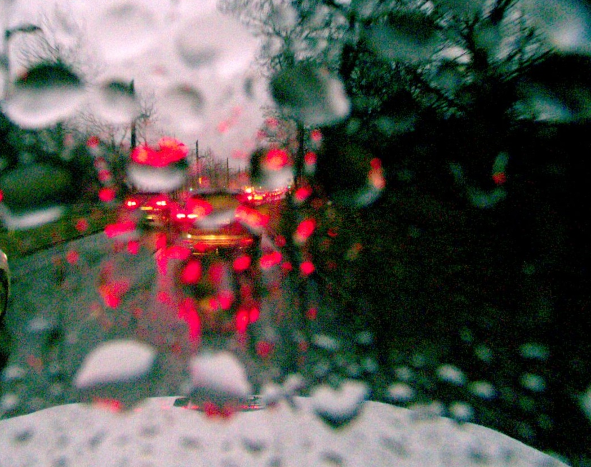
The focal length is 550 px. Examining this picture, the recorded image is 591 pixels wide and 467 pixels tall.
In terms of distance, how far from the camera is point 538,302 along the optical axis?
5.58 m

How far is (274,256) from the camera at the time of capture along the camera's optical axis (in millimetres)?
10653

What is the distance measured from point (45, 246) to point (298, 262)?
7676 mm

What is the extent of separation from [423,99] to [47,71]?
13489 millimetres

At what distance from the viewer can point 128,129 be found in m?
29.0

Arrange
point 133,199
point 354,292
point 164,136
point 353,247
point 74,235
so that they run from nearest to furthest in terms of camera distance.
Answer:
point 354,292 → point 353,247 → point 74,235 → point 133,199 → point 164,136

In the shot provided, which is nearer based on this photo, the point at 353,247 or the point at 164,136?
the point at 353,247

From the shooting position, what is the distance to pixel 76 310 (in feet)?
22.4

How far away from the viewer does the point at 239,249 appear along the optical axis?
1057 centimetres

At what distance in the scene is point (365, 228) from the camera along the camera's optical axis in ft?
44.6

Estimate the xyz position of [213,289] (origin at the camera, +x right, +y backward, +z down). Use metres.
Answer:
(-1.61, -10.48, 1.06)

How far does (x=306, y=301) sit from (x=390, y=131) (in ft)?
55.2

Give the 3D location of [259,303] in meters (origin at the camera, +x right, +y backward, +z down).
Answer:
(-0.73, -10.53, 1.30)

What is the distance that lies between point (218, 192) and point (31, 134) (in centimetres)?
3376

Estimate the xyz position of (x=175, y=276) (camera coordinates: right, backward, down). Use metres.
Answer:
(-2.33, -10.34, 0.82)

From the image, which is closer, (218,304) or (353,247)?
(218,304)

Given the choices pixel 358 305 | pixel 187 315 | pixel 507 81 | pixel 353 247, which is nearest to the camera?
pixel 358 305

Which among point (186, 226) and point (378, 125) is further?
point (378, 125)

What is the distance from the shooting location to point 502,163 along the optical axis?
1158 cm

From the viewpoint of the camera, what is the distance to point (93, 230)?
19984mm

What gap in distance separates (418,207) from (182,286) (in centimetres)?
530

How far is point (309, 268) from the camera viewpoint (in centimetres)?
1074

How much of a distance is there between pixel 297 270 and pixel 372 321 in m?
4.42
